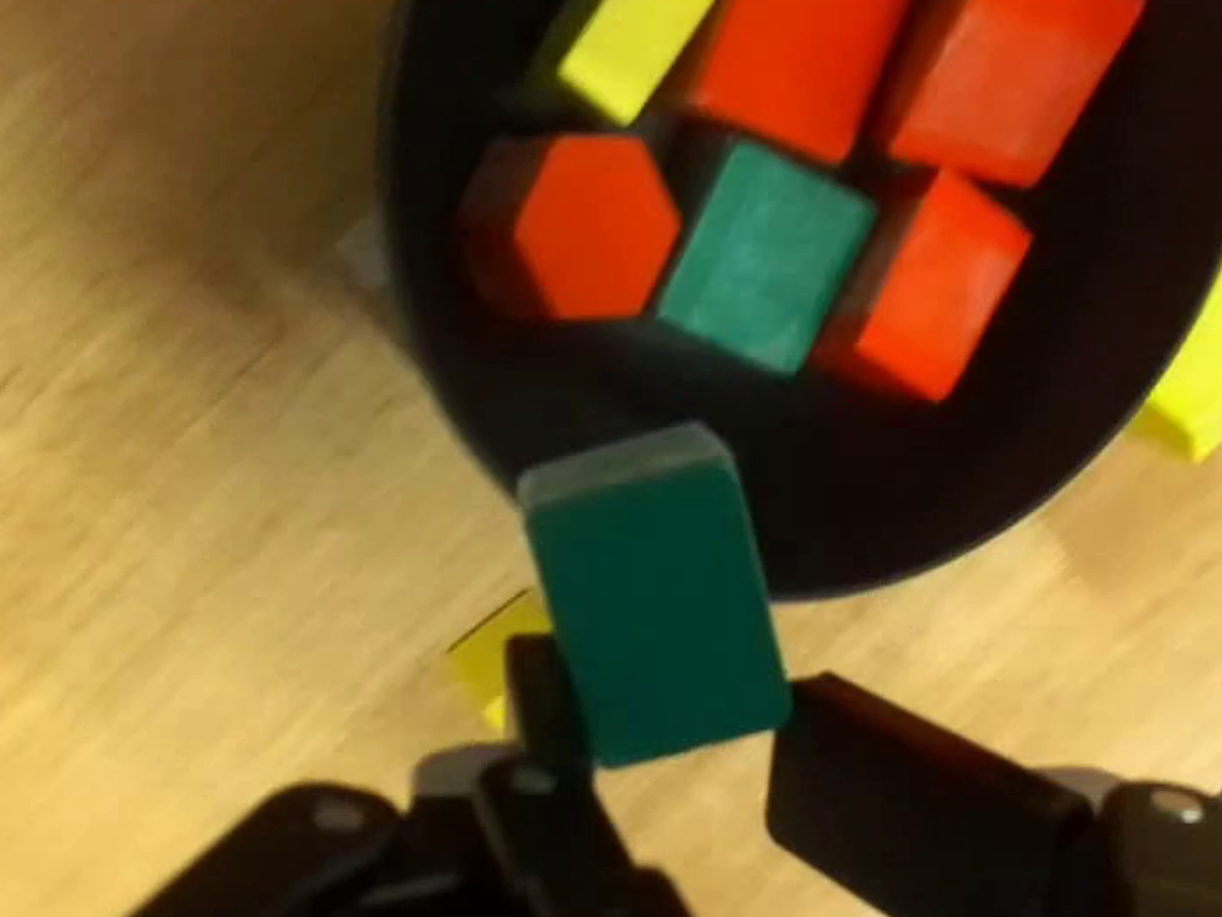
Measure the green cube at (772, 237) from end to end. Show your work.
Actual size ≈ 4.0 cm
Edge pixels: (720, 348), (806, 166)
Size in pixels = √((806 - 720)² + (348 - 166)²) = 201 px
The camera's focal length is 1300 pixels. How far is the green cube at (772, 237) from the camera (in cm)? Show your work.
Depth = focal length · actual size / size in pixels = 1300 · 4.0 / 201 = 25.9 cm
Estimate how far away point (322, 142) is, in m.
0.273
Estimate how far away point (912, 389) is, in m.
0.280
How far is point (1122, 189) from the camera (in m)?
0.263
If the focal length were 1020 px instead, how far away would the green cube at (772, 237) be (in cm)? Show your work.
Depth = focal length · actual size / size in pixels = 1020 · 4.0 / 201 = 20.3 cm
